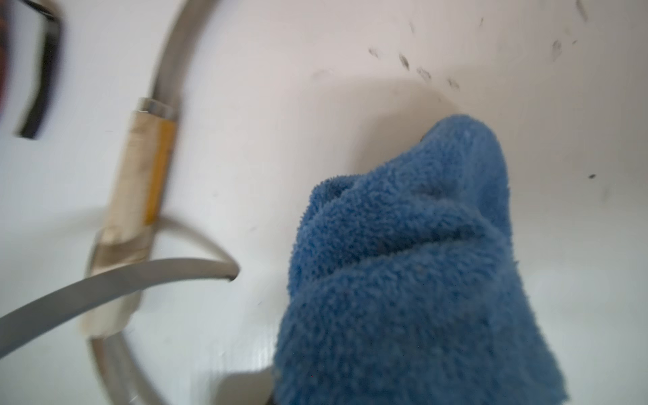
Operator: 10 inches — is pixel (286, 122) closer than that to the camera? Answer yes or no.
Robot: Yes.
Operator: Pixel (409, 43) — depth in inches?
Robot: ~5.5 inches.
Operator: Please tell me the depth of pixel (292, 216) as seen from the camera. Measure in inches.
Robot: ~5.7 inches.
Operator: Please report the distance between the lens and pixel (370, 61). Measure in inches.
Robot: ~5.6 inches.
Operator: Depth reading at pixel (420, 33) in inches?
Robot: ~5.5 inches.
